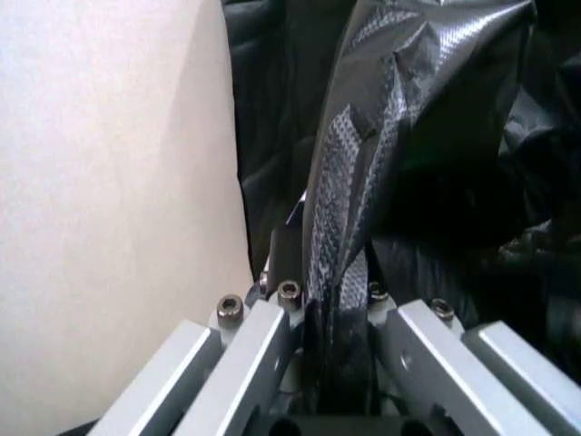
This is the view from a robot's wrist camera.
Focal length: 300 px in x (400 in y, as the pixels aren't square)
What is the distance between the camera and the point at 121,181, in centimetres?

34.4

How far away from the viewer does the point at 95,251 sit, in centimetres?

35.8

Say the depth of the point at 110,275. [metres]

0.374

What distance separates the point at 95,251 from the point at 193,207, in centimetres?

12.3

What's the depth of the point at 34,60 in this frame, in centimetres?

28.2

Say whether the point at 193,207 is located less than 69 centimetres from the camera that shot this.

Yes

